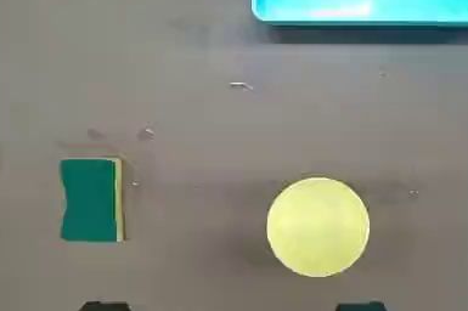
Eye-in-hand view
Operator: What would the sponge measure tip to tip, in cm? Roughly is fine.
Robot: 11
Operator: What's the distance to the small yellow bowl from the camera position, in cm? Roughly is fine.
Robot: 55
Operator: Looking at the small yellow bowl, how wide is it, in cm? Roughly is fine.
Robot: 12
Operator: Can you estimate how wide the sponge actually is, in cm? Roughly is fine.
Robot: 7
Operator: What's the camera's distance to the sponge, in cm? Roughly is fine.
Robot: 59
